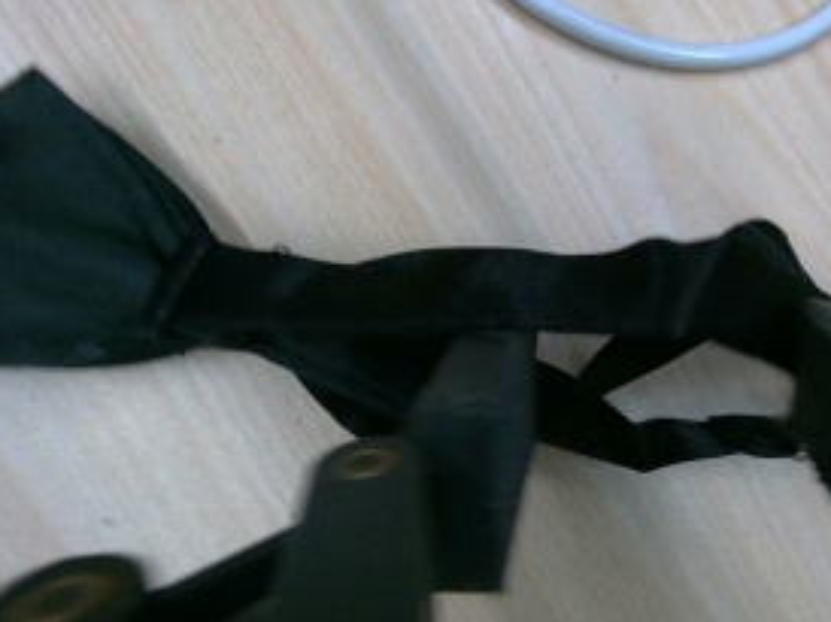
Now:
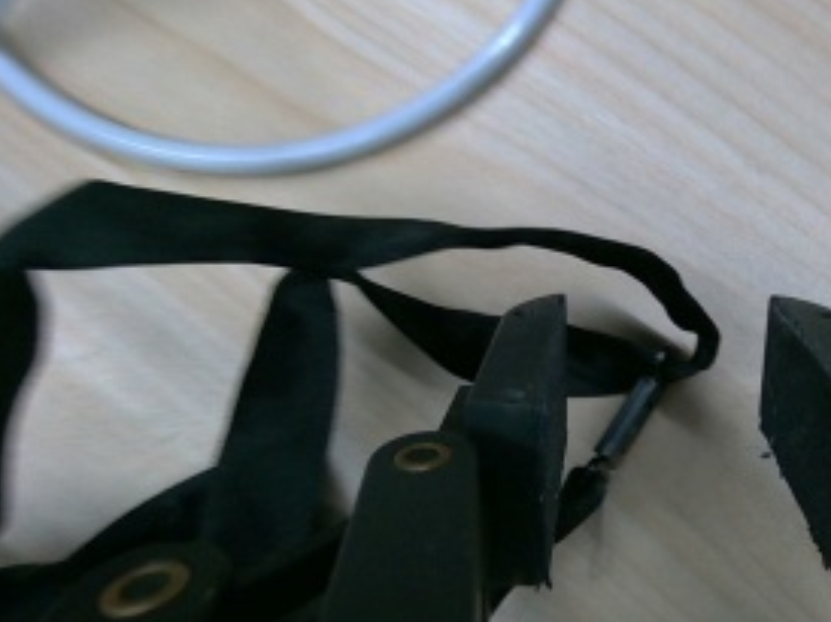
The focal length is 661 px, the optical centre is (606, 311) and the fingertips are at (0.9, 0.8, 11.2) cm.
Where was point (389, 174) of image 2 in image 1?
[675, 98]
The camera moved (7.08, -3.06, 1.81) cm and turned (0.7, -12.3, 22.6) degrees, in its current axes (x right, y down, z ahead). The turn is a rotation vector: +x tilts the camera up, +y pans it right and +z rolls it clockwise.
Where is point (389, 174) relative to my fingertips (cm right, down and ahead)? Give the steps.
In image 1: (675, 98)
Lens distortion: small
Without the rotation = (675, 98) rotated by (-0.7, 12.3, -22.6) degrees = (729, 61)
Parallax in x = 729 − 389 = 340 px
Pixels from centre = 729 − 606 = 123 px
Depth = (focal length × move right − pixels from centre × move ahead) / parallax = (661 × 7.08 − 123 × 1.81) / 340 = (4679.88 − 222.63) / 340 = 4457.25 / 340 = 13.1 cm
Right of the camera = (x − centre x) × depth / focal length = (389 − 606) × 13.1 / 661 = -4.3 cm
Down from the camera = (y − centre y) × depth / focal length = (174 − 311) × 13.1 / 661 = -2.7 cm
Offset = (right, down, depth) − fingertips = (-4.3, -2.7, 13.1) − (0.9, 0.8, 11.2) = (-5.2, -3.5, 1.9) cm
Between the fingers? no
